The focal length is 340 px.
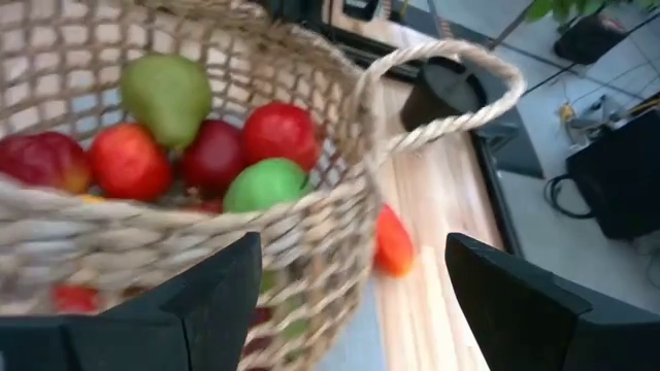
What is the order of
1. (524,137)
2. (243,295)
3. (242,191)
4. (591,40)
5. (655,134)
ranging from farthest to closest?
1. (591,40)
2. (524,137)
3. (655,134)
4. (242,191)
5. (243,295)

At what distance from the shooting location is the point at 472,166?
1.939 ft

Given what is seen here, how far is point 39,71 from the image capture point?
24.8 centimetres

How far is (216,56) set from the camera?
333mm

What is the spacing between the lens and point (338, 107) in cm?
32.9

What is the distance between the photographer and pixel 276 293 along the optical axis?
0.559ft

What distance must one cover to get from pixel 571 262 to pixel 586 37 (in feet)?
8.204

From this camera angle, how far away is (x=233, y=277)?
0.257 ft

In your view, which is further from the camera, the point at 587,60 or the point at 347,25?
the point at 587,60

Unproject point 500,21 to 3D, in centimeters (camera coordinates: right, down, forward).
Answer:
(169.0, -161.7, 321.5)

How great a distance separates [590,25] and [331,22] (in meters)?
3.633

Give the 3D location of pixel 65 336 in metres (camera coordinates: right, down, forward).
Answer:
(-0.028, 0.016, 0.035)

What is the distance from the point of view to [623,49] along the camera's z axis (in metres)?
3.572

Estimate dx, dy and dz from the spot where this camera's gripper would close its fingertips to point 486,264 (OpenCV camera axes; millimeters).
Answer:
(30, 1, -26)

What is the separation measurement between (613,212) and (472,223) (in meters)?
2.130

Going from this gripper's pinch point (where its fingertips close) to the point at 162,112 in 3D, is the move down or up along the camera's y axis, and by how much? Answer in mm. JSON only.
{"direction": "up", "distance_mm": 83}

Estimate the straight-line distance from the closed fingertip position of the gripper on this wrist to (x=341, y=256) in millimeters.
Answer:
87

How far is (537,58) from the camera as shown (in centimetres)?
307.4

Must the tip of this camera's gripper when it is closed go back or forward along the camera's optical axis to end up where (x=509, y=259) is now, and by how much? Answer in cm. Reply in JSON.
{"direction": "back", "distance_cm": 2.6}

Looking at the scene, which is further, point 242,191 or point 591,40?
point 591,40

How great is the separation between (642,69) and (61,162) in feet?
16.004

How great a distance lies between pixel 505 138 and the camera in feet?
2.063

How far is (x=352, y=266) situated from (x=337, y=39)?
1.651 feet

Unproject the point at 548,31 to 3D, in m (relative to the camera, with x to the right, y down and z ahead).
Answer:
(2.356, -1.660, 3.515)

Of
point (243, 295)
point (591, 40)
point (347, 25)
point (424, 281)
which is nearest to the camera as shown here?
point (243, 295)

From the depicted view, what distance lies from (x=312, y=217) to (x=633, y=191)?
250.6 centimetres

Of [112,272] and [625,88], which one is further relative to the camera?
[625,88]
